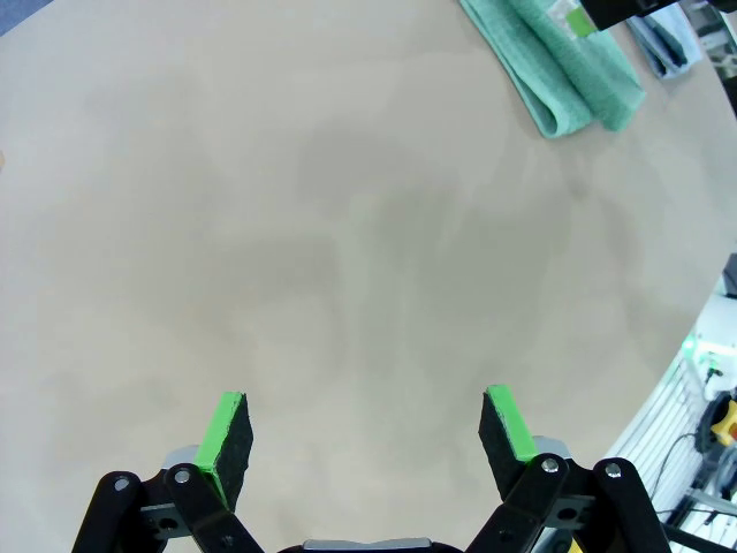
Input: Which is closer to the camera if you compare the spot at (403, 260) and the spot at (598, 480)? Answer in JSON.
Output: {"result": "spot at (598, 480)"}
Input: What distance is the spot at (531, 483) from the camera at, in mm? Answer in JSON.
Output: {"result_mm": 85}
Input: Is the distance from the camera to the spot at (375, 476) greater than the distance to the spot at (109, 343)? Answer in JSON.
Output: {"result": true}
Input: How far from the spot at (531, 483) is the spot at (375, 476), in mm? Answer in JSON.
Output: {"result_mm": 206}
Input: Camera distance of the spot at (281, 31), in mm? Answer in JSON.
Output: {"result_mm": 249}
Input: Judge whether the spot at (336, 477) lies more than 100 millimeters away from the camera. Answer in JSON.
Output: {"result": true}
